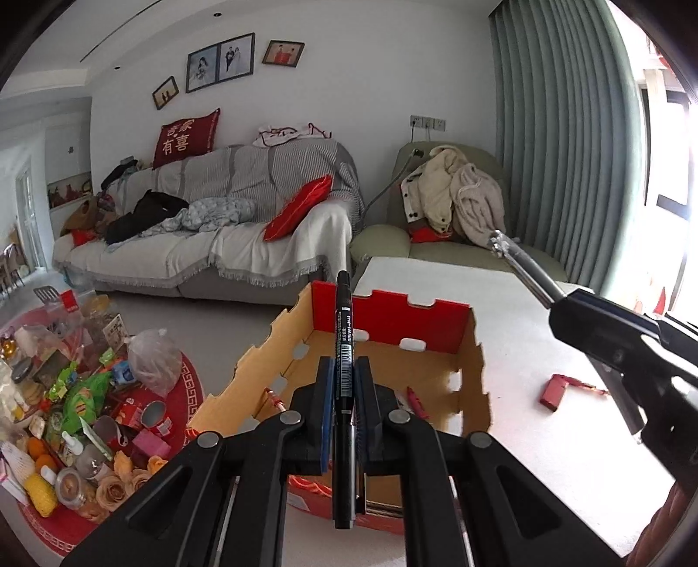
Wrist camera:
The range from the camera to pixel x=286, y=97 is 5.0 feet.
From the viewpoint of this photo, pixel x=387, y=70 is 4.5 feet away.
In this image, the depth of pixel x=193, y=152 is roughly 5.2 feet.
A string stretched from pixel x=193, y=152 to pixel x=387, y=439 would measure 7.3 feet.
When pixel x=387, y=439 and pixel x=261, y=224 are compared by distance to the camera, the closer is pixel x=387, y=439.
